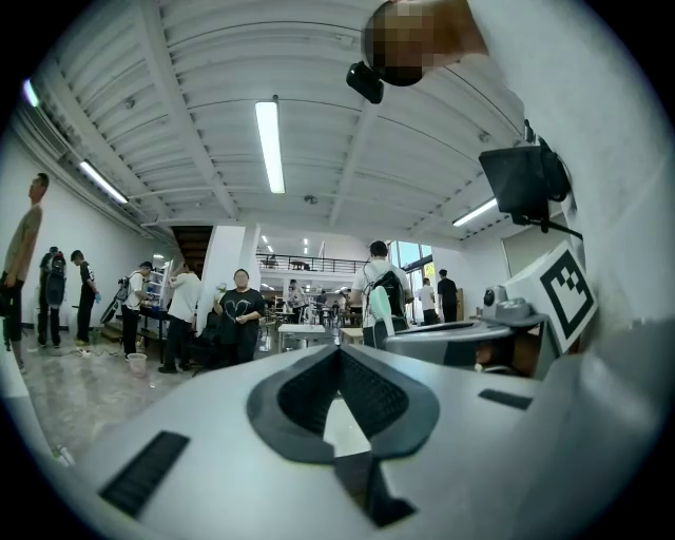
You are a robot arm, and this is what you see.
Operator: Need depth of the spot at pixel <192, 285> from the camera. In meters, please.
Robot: 1.57 meters.
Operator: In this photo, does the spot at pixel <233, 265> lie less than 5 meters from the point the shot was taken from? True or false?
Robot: True.
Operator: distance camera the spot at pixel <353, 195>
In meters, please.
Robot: 2.13 meters.
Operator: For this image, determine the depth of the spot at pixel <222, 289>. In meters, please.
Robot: 2.32 meters.
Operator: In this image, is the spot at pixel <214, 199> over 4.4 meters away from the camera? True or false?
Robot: False.
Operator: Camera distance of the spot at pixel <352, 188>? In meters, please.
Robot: 2.00 meters.
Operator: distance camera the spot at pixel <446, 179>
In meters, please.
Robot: 1.57 meters.
